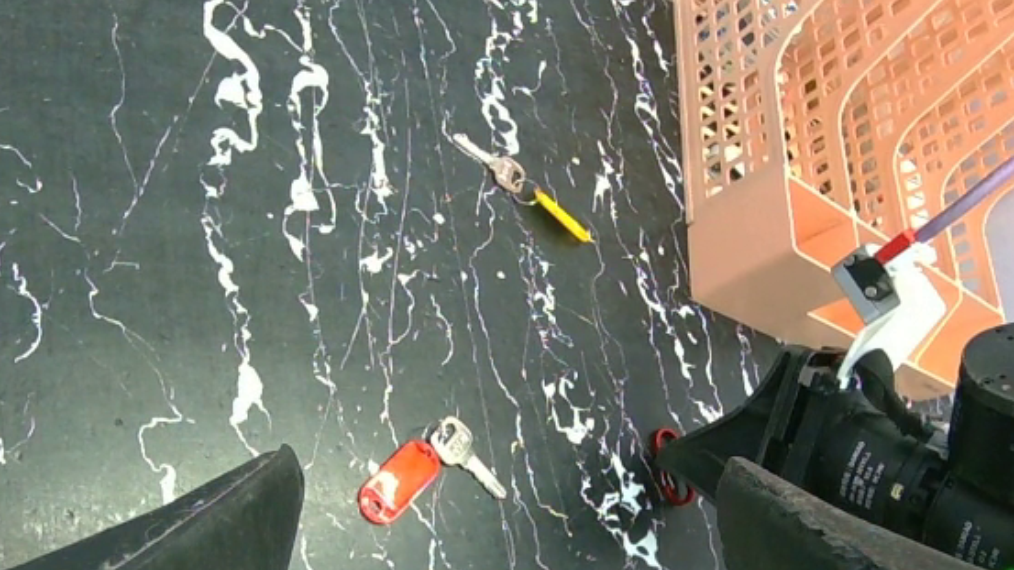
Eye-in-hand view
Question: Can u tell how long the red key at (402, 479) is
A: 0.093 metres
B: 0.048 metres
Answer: B

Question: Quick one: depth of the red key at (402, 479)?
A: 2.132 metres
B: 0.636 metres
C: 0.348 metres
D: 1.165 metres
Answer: C

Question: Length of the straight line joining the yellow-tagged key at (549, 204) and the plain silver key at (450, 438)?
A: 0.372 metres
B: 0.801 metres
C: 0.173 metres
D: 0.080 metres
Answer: C

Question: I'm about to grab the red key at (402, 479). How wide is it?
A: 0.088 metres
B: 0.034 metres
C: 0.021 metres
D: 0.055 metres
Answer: C

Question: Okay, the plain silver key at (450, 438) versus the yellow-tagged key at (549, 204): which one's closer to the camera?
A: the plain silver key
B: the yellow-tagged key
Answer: A

